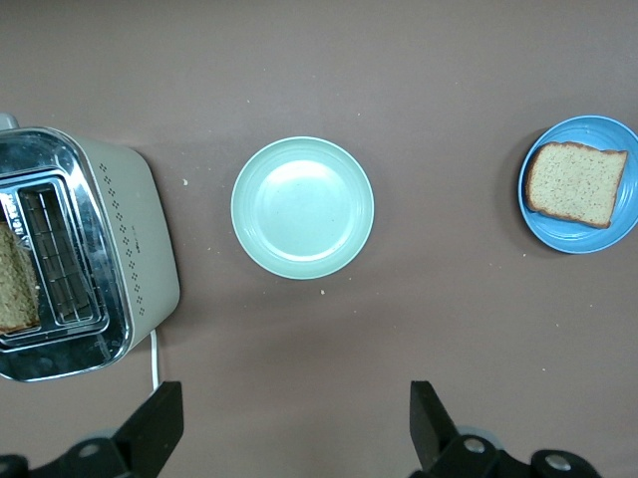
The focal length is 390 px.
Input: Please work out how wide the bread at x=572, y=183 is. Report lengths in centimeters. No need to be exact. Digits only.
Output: 13
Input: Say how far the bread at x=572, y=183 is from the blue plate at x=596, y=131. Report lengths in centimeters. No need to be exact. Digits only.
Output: 9
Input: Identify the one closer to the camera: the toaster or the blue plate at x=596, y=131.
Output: toaster
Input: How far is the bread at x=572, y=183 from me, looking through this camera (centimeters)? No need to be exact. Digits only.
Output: 55
